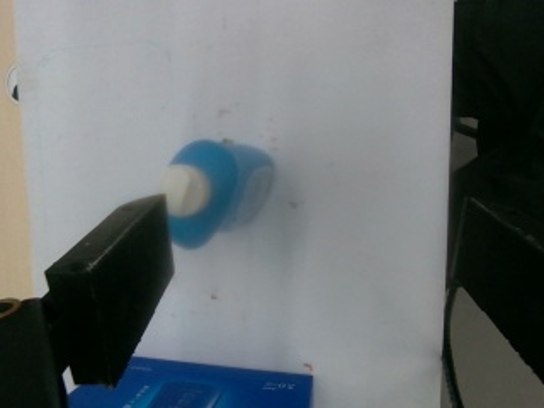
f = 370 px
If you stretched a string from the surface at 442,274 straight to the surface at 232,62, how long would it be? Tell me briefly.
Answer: Measured in 3D, the distance from the surface at 442,274 to the surface at 232,62 is 32.5 centimetres.
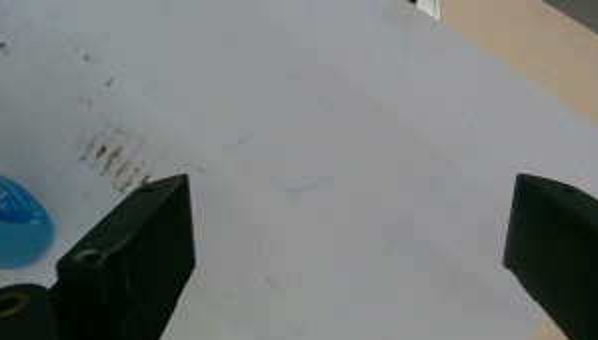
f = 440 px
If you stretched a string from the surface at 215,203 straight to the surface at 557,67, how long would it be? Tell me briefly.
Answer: Measured in 3D, the distance from the surface at 215,203 to the surface at 557,67 is 33.0 centimetres.
